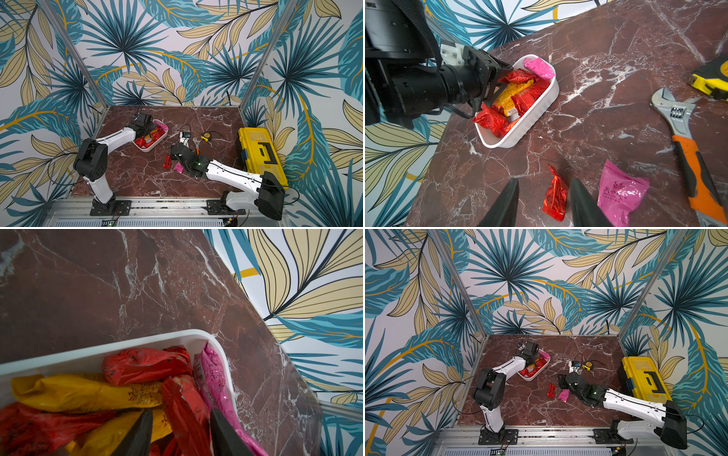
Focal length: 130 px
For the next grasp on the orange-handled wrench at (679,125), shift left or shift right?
Right
